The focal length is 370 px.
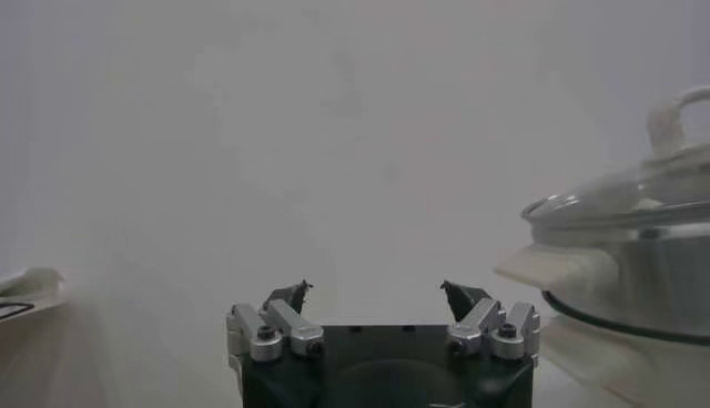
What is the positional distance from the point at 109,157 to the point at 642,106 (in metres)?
0.890

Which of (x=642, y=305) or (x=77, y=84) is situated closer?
(x=642, y=305)

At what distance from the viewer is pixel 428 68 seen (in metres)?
0.601

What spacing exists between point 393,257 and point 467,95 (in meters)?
0.295

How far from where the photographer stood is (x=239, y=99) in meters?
0.587

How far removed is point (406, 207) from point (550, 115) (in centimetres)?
28.9

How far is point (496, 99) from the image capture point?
0.606 m

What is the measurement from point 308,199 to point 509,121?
0.358 m

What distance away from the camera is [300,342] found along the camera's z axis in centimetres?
14.9

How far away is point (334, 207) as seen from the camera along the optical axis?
59.6 cm

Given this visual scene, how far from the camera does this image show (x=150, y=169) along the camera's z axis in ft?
1.915

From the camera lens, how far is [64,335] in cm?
58.8

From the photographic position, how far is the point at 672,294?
7.71 inches

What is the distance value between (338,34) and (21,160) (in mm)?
545

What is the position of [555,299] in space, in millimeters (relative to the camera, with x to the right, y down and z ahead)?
(154, 73, 280)

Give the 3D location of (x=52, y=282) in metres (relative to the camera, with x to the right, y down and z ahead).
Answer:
(-0.471, 0.119, 0.559)

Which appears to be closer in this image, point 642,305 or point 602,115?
point 642,305

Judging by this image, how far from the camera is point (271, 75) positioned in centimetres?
58.9

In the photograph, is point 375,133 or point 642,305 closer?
point 642,305

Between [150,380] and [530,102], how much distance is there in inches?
30.77

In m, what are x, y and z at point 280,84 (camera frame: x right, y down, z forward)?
(-0.124, -0.195, 0.589)
